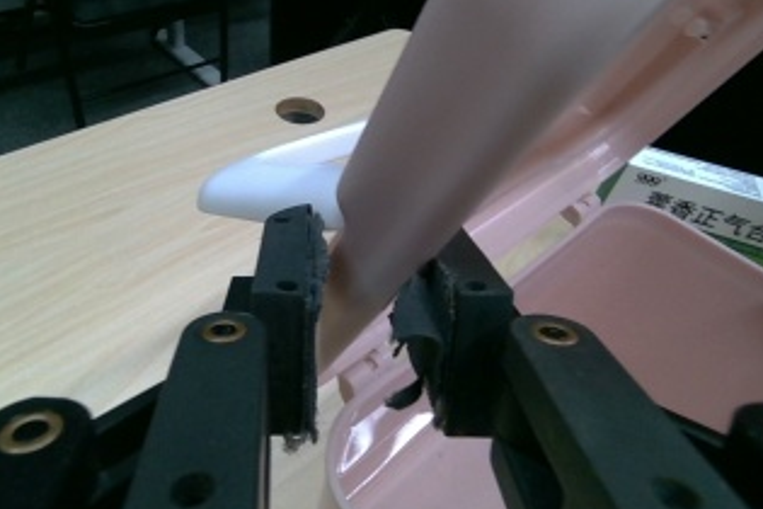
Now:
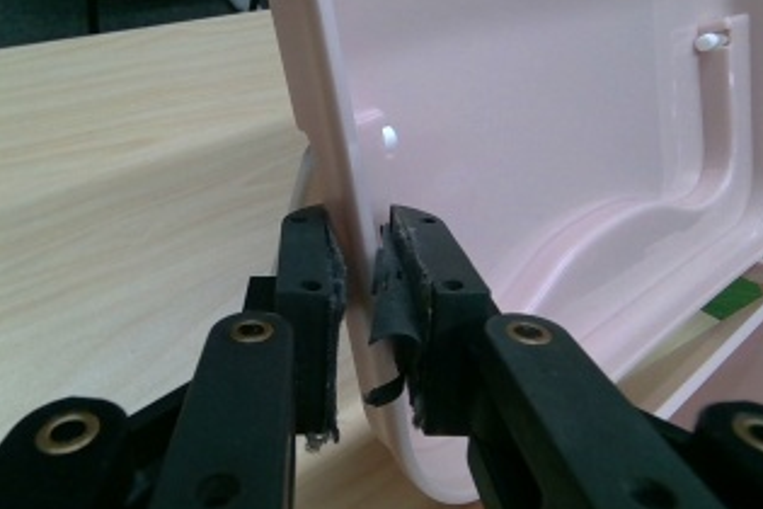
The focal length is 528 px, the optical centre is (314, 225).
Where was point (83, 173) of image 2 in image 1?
[68, 243]
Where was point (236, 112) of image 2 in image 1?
[190, 174]
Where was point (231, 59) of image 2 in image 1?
[183, 132]
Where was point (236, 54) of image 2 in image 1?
[187, 128]
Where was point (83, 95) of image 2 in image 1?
[63, 182]
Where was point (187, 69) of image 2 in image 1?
[147, 147]
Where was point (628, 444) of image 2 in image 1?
on the gripper
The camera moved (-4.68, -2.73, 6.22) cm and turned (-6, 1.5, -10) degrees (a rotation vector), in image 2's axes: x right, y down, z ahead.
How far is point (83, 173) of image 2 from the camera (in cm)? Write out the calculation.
In image 1: (68, 243)
Lens distortion: small
With the camera's turn undone = (68, 243) rotated by (6, -1.5, 10) degrees = (55, 143)
Shift in y = 143 - 173 = -30 px
Pixels from centre = 143 - 225 = -82 px
Depth = (focal length * move down - pixels from centre * move ahead) / shift = (528 * (-2.73) - (-82) * 6.22) / (-30) = (-1441.44 - (-510.04)) / (-30) = -931.4 / (-30) = 31.0 cm
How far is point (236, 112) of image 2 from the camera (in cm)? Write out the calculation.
In image 1: (190, 174)
Lens distortion: small
With the camera's turn undone = (190, 174) rotated by (6, -1.5, 10) degrees = (189, 95)
Shift in x = 189 - 236 = -47 px
Pixels from centre = 189 - 314 = -125 px
Depth = (focal length * move right - pixels from centre * move ahead) / shift = (528 * (-4.68) - (-125) * 6.22) / (-47) = (-2471.04 - (-777.5)) / (-47) = -1693.54 / (-47) = 36.0 cm
